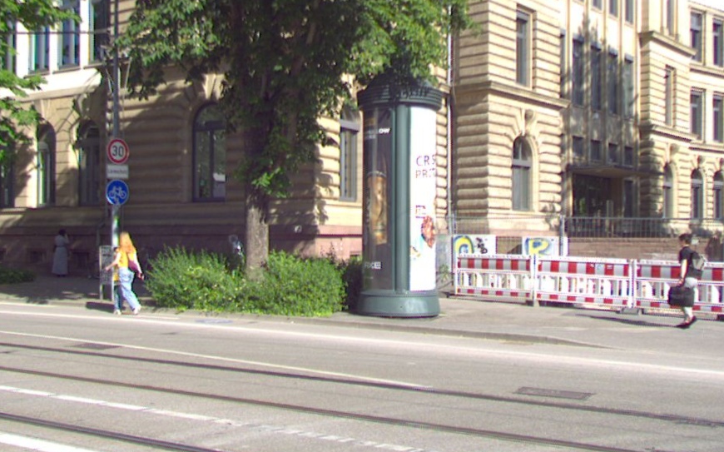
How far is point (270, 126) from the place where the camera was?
18650 millimetres

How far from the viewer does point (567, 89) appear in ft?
119

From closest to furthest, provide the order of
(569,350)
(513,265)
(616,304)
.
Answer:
(569,350), (616,304), (513,265)

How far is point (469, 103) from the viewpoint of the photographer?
3083 cm

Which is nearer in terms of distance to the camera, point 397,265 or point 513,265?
point 397,265

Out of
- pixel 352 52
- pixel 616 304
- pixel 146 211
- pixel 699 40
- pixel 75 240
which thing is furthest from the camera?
pixel 699 40

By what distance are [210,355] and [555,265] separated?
408 inches

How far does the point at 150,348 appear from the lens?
36.6ft

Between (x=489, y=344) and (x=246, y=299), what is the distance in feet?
18.7

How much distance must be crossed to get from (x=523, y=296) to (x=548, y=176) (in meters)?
15.4

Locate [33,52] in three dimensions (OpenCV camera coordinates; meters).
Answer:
(-12.30, -6.30, 30.26)

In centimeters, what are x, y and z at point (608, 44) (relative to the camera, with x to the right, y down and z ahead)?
(1156, -833, 4005)

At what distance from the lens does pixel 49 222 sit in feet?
94.8

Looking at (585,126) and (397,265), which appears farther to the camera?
(585,126)

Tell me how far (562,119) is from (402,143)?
22.0m

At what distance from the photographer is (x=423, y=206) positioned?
632 inches

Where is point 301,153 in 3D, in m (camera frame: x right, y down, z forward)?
(-1.30, -1.50, 17.54)

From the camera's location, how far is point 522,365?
10.6 meters

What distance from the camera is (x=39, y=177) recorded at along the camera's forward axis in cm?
3017

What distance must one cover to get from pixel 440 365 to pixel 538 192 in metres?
23.8

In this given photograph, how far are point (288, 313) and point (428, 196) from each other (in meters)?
3.51

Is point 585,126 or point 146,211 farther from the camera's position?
point 585,126

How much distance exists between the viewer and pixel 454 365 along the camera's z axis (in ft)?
33.4
